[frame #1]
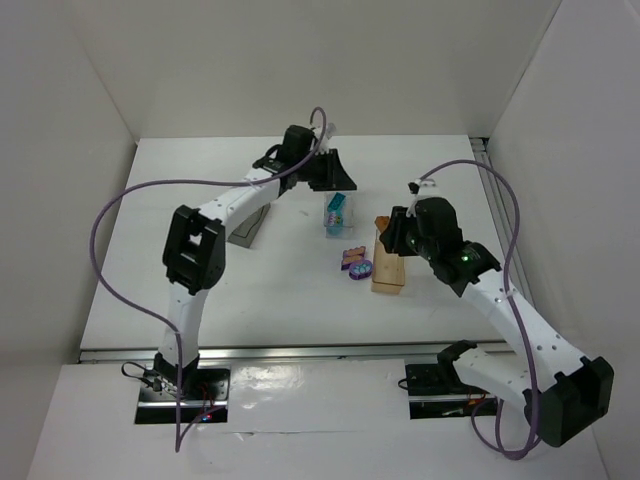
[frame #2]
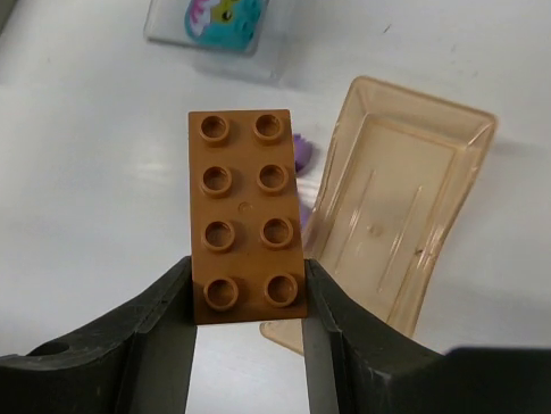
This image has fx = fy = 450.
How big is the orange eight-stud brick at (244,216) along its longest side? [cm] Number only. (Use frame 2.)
6.3
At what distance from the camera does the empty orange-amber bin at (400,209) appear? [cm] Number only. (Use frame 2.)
30.0
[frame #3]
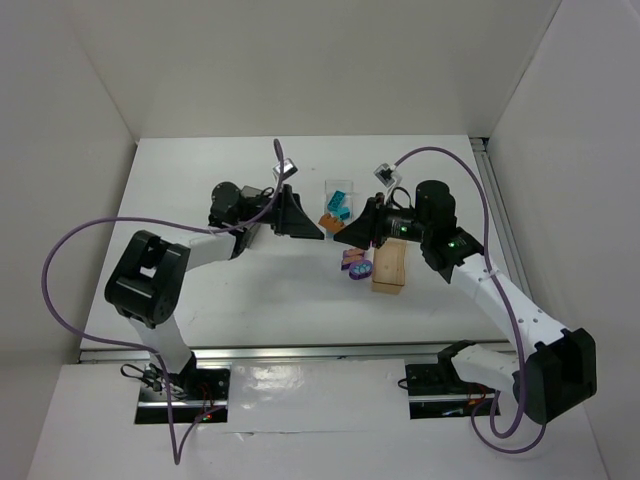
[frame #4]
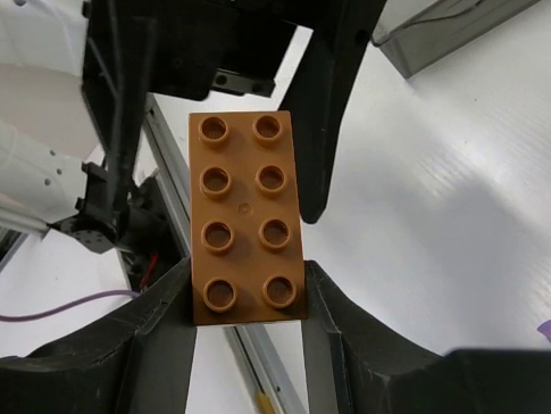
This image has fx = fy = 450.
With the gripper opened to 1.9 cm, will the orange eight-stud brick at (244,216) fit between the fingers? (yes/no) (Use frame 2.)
no
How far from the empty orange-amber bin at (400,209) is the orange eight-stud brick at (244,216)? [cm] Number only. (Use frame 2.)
19.6
